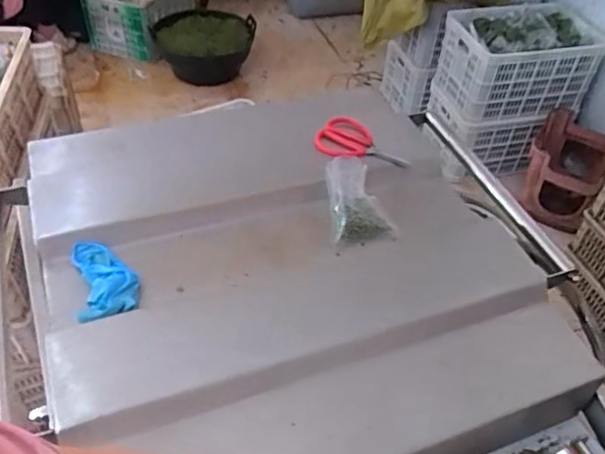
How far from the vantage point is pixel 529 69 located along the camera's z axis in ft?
7.417

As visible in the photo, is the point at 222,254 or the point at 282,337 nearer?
the point at 282,337

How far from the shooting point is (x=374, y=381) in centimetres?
65.4

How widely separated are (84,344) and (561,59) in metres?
2.172

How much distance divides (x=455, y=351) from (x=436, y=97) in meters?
2.079

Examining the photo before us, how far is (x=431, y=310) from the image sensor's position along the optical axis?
0.709 metres

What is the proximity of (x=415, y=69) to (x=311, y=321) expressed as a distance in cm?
230.2

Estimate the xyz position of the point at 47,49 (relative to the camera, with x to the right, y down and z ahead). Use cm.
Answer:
(-91.0, -63.1, 209.0)

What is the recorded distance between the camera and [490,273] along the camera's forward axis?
760mm

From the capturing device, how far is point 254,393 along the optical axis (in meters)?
0.628

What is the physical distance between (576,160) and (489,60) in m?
0.735

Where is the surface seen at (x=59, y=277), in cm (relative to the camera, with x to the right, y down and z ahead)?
(-32.8, 6.9, 77.3)

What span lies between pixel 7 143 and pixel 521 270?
1.151m

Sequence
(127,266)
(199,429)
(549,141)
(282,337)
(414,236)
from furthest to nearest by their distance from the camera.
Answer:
(549,141) → (414,236) → (127,266) → (282,337) → (199,429)

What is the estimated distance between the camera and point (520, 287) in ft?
2.492

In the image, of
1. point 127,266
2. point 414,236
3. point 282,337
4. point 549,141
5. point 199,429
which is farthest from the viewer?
point 549,141

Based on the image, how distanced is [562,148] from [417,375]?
2.258m

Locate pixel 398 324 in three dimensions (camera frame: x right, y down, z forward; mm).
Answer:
(120, 121, 693)

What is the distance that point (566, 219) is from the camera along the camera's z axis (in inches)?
90.10

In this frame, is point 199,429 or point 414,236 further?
point 414,236

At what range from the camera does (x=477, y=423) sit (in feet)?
2.082

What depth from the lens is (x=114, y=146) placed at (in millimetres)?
960

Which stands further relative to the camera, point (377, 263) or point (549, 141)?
point (549, 141)
